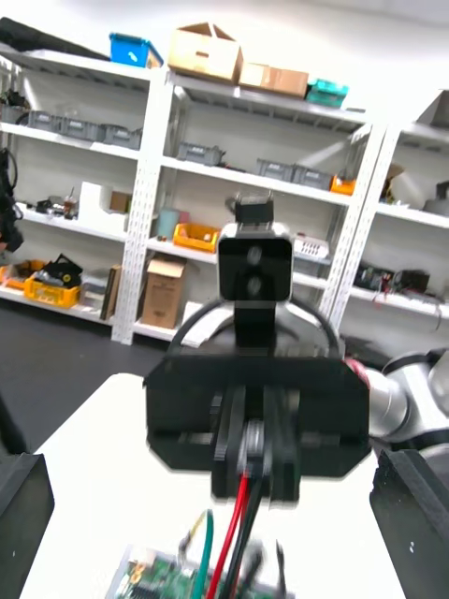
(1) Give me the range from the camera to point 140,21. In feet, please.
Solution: 8.2 ft.
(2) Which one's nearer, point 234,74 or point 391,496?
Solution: Point 391,496.
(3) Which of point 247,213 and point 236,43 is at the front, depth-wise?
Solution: Point 247,213.
